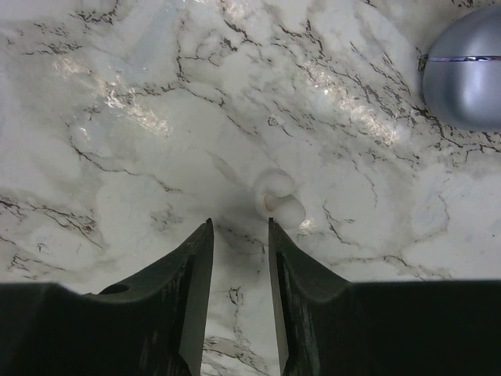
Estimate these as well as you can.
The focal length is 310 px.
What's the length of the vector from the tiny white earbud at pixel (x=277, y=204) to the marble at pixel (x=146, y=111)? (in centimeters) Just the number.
7.6
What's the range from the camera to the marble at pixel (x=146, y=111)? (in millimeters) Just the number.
138
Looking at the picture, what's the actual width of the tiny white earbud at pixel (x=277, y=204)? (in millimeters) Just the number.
19
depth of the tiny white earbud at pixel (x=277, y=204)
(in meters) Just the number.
0.157
